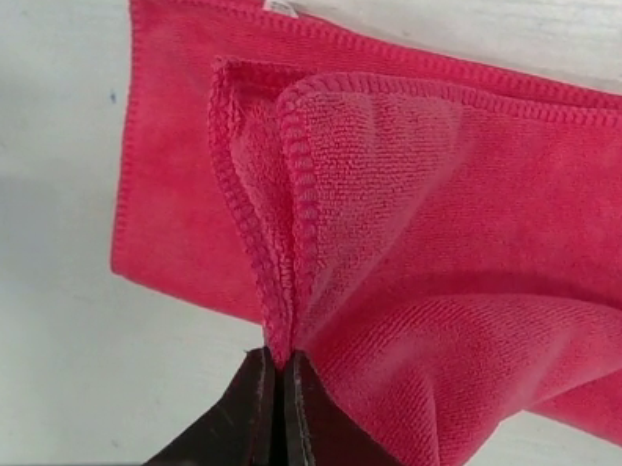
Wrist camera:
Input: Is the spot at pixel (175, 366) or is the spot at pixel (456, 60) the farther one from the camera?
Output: the spot at pixel (175, 366)
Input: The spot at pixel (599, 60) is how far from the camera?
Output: 244 millimetres
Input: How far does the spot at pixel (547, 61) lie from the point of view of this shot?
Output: 248 millimetres
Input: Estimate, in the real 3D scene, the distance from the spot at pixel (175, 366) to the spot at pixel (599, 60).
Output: 244 millimetres
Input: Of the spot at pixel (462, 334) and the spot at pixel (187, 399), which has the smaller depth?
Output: the spot at pixel (462, 334)
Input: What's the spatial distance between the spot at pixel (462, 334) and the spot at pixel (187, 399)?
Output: 171 millimetres
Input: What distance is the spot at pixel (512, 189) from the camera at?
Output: 254 millimetres
